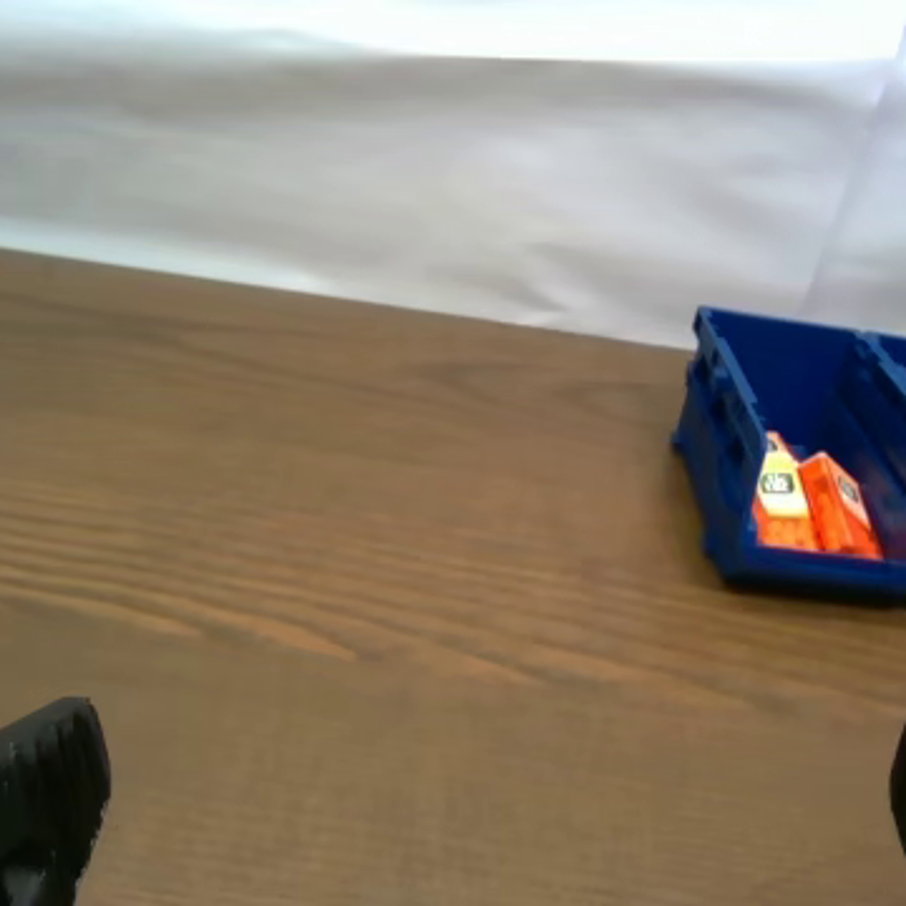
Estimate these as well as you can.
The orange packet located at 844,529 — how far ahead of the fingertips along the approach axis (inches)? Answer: Looks like 10.6 in.
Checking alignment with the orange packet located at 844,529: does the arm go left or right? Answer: Right, I think.
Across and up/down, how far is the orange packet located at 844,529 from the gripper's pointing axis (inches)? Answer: Go 6.1 in right and 5.1 in down.
